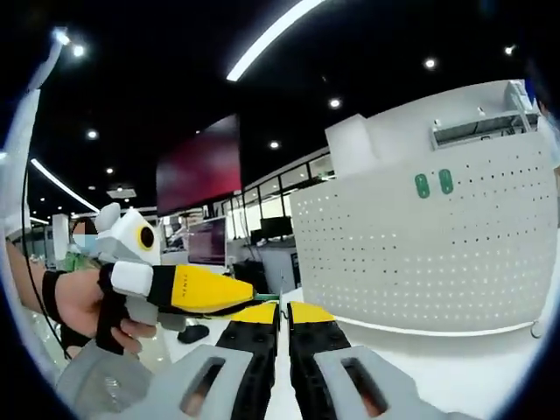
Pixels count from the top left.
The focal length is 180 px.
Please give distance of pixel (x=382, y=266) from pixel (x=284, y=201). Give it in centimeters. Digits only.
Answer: 467.3
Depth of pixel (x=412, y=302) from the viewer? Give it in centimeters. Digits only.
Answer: 28.2
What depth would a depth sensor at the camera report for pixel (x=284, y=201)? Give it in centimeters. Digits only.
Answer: 498.5
